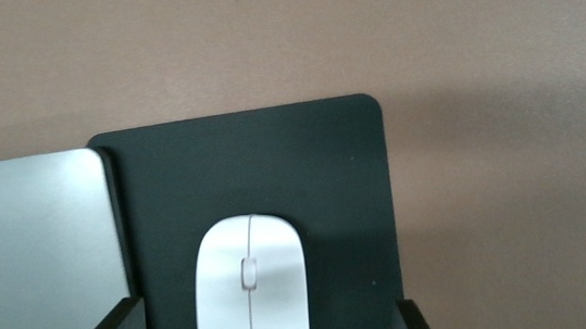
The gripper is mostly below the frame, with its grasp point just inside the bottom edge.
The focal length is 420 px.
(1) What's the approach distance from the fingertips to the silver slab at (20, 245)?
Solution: 2.7 in.
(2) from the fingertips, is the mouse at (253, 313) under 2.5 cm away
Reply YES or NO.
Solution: NO.
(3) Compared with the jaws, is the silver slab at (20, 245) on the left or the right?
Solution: Left.
